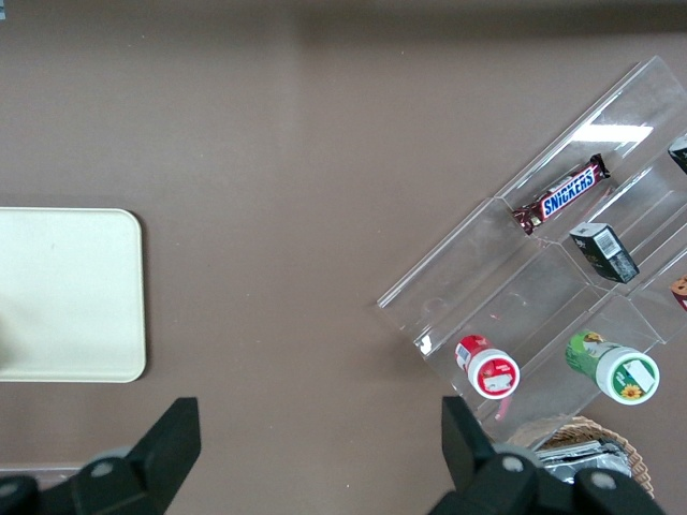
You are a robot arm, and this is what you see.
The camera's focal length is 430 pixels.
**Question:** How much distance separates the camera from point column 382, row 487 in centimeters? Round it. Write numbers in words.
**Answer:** sixty-four centimetres

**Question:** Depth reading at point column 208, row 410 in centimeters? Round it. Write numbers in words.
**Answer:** sixty-four centimetres

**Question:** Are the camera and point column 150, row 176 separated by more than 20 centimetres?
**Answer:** yes

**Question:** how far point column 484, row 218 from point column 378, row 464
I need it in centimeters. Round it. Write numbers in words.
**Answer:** forty centimetres

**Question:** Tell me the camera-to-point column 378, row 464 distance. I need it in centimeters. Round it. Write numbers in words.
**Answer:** sixty-four centimetres

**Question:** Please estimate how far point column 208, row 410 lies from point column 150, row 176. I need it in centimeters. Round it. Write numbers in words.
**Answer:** thirty-five centimetres

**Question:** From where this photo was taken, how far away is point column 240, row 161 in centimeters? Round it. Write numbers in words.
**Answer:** sixty centimetres

